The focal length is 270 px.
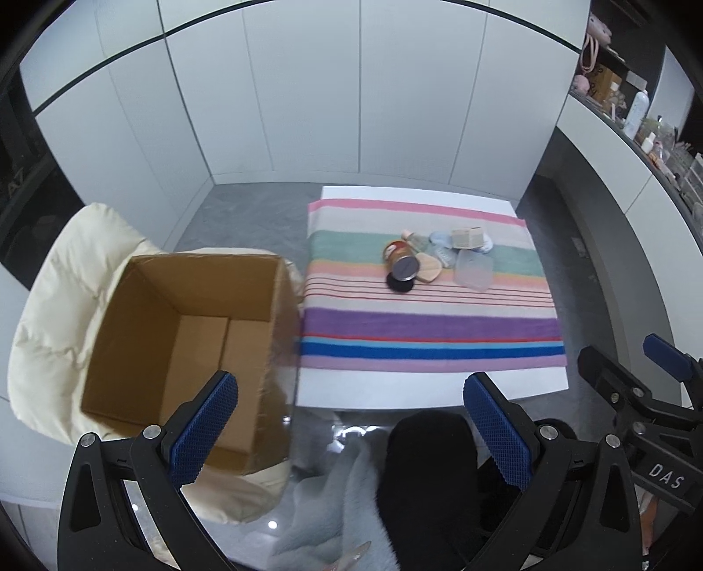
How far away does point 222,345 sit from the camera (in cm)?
50.3

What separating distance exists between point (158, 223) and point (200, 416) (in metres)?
1.35

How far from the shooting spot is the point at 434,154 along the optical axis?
1129 millimetres

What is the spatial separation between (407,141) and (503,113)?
0.48 metres

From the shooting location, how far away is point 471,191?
49.96 inches

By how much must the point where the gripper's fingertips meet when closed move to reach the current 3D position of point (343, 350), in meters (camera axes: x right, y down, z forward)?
(-0.011, 0.058, 0.335)

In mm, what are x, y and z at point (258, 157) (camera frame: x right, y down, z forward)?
(-495, -758, 1263)

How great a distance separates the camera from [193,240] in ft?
3.98

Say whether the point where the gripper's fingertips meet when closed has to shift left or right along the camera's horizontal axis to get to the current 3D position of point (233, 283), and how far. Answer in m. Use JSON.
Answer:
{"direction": "left", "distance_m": 0.186}

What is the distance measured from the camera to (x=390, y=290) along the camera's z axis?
1.723 ft

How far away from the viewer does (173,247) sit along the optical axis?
3.893ft

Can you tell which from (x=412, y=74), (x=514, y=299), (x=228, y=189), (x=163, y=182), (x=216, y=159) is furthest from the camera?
(x=228, y=189)

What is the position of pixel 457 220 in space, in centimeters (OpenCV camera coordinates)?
(27.0, -19.3, 62.1)

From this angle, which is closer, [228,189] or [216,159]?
[216,159]

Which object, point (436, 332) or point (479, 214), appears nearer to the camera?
point (436, 332)

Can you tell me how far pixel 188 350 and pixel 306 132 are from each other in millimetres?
1107

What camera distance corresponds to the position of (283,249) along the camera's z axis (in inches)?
45.69

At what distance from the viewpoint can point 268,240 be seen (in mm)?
1189

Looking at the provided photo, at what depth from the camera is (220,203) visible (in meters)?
1.35

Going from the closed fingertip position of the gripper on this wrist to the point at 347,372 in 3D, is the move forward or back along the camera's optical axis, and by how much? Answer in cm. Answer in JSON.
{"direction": "forward", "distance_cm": 31.8}

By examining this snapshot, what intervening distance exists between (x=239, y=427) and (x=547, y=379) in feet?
1.99

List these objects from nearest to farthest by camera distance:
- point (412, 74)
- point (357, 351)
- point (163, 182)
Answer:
point (357, 351)
point (412, 74)
point (163, 182)

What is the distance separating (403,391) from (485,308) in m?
0.24

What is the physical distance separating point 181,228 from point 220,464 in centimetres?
134.1

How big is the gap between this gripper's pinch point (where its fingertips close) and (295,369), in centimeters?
32.7

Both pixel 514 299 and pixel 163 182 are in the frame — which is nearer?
pixel 514 299

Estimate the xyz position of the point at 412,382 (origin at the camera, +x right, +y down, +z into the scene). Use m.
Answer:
(0.107, 0.146, 0.437)
